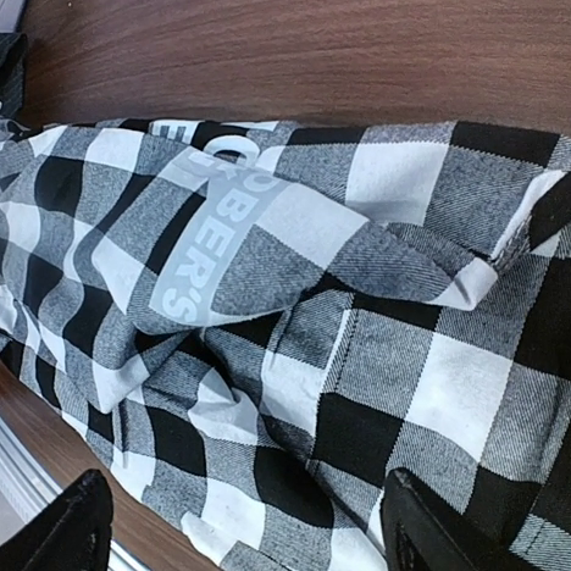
The black-and-white check shirt @ (442,242), left or right of the fingertips, and how much (m)?
0.062 right
Along the approach vector, what's the offset from the TCP to the black-and-white check shirt @ (442,242) (m)? Just the number.
0.052
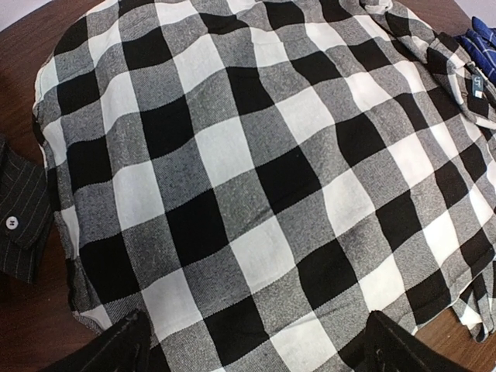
The black-and-white check shirt @ (271,170), left or right of the fingertips, and how much (m)?
0.010 right
Along the approach vector, what's the offset from the TCP to the dark striped cloth @ (26,217) (m)? Just the number.
0.070
